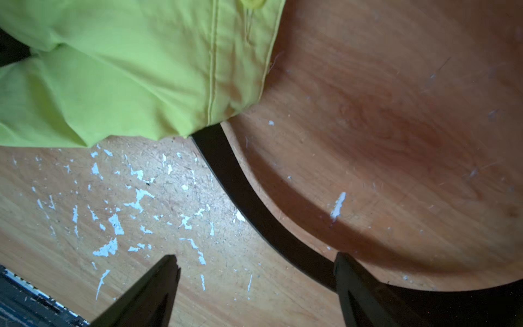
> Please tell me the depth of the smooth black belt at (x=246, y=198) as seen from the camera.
15.9 cm
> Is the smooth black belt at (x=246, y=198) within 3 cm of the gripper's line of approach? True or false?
True
